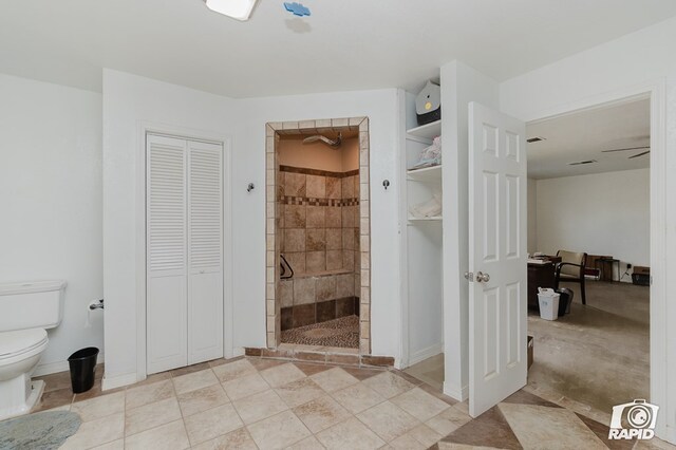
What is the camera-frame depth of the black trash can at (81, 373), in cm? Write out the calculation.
Edges: (83, 348), (83, 393)
Real span parallel to the image plane ≈ 33.0 cm
Span in the image = 393 − 348 = 45 px
Focal length ≈ 310 px
Depth = focal length × real span / span in the image = 310 × 33.0 / 45 = 227.3 cm
